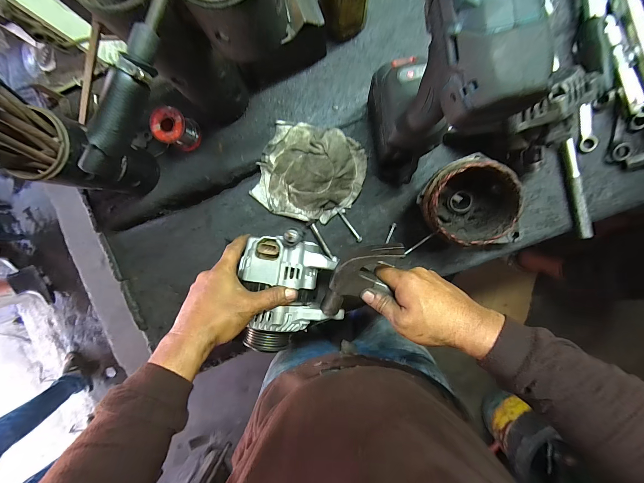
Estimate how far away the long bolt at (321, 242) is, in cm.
46.6
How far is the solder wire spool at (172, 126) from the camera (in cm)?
44.0
